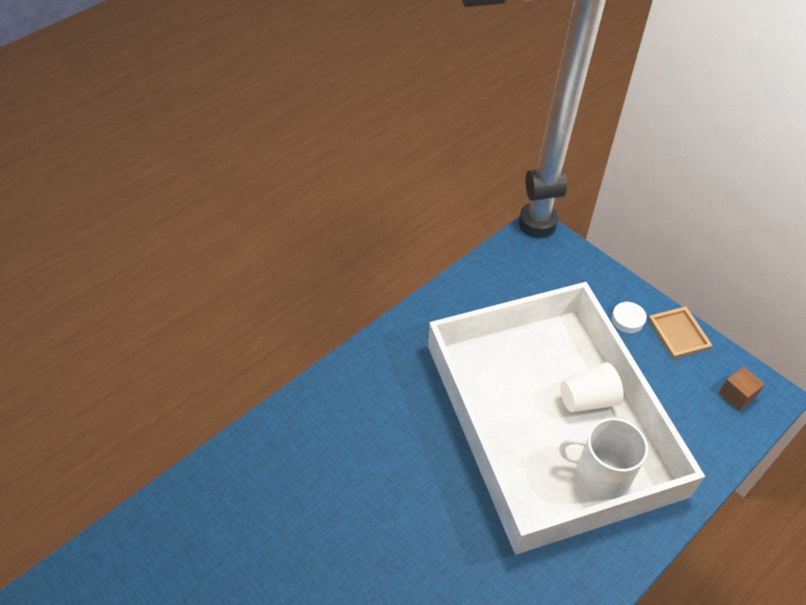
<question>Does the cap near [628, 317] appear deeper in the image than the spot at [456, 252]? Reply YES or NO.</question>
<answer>NO</answer>
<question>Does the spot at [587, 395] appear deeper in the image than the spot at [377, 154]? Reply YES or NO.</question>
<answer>NO</answer>
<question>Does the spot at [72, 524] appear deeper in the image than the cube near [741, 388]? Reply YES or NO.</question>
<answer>YES</answer>
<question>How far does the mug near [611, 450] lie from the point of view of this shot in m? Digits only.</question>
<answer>1.27</answer>
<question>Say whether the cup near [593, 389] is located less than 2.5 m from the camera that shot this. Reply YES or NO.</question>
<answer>YES</answer>
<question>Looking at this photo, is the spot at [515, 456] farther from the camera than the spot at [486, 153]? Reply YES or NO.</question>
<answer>NO</answer>
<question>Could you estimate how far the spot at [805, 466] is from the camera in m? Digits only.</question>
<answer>2.15</answer>
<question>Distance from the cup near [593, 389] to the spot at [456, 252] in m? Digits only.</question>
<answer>1.41</answer>
